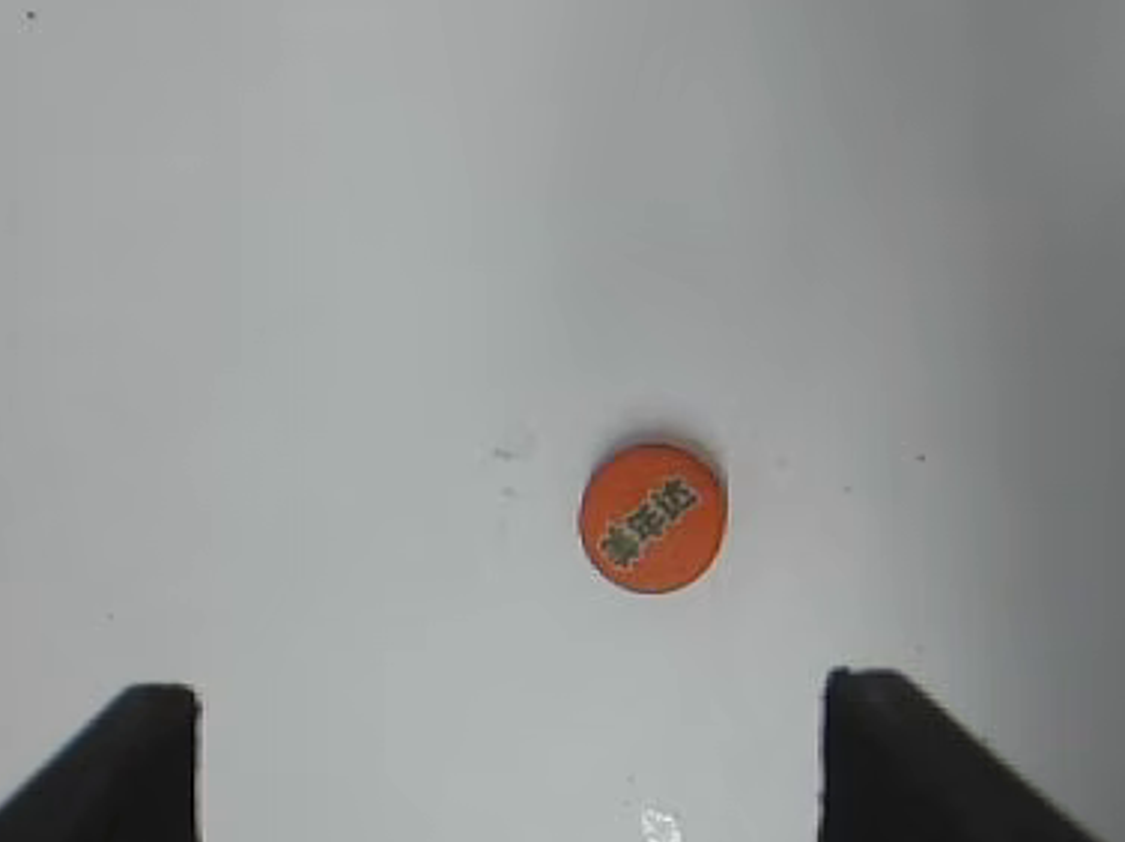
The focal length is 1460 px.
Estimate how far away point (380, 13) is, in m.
0.280
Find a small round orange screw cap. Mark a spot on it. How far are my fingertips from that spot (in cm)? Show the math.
Where the fingertips would meet: pixel (512, 787), depth ~ 12.1 cm
Small round orange screw cap: pixel (655, 512), depth ~ 27.6 cm
Ahead = object depth - fingertip depth = 27.6 - 12.1 = 15.5 cm
Right of the fingertips ~ 2.5 cm
Down from the fingertips ~ -1.9 cm
Distance = sqrt(ahead**2 + right**2 + down**2) = sqrt(15.5**2 + 2.5**2 + (-1.9)**2) = 15.8 cm
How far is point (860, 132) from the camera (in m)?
0.267
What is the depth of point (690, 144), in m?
0.273
